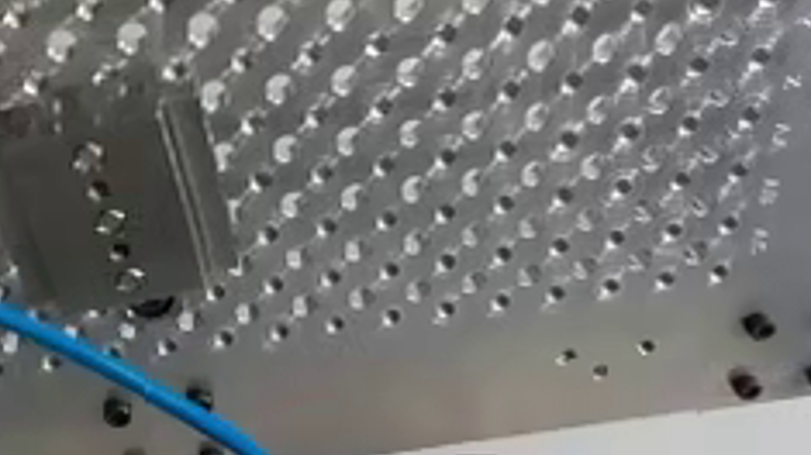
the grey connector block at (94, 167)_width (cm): 4.3
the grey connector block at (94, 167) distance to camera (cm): 19.7
